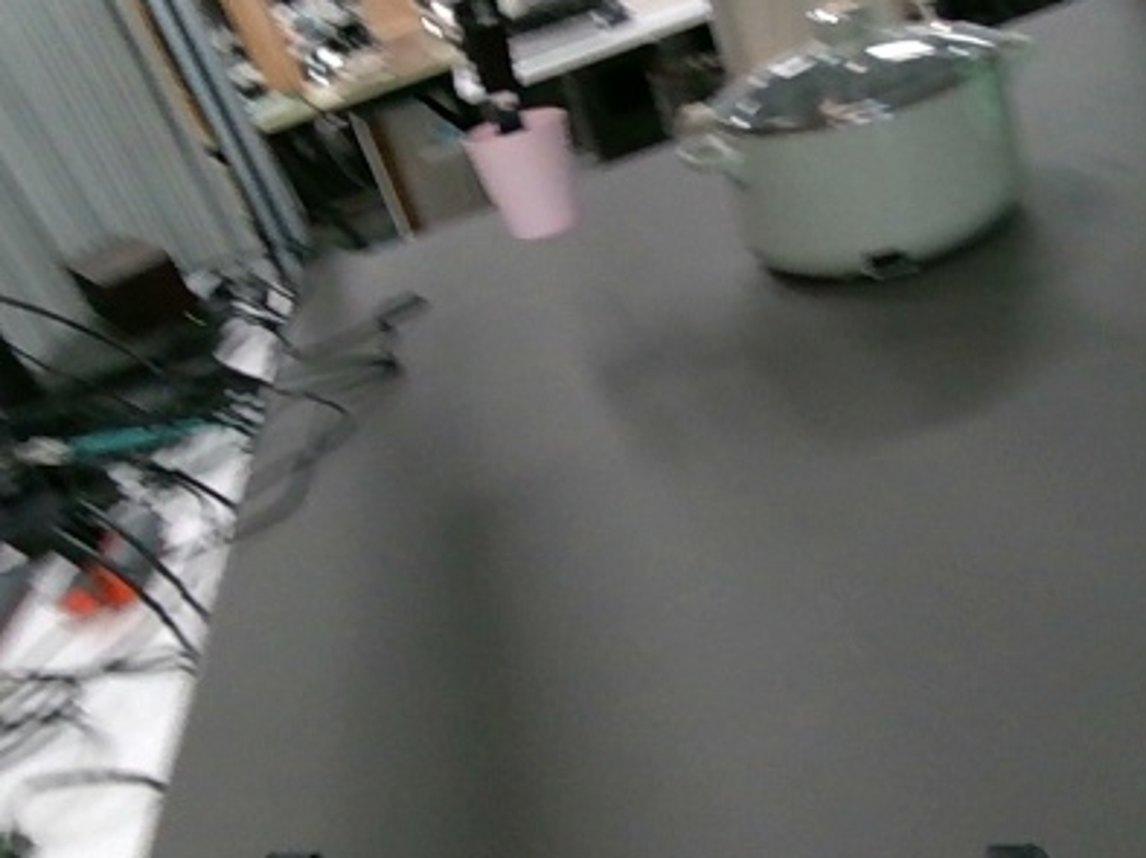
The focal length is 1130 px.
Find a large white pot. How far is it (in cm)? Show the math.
Pixel: (868, 149)
Endpoints: (847, 275), (858, 11)
Span in pixels = sqrt((858 - 847)^2 + (275 - 11)^2) = 264 px
Actual span: about 20.9 cm
Depth = focal length * actual span / span in pixels = 1130 * 20.9 / 264 = 89.5 cm
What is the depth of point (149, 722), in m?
0.690
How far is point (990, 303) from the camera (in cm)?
82.4
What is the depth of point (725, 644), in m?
0.587
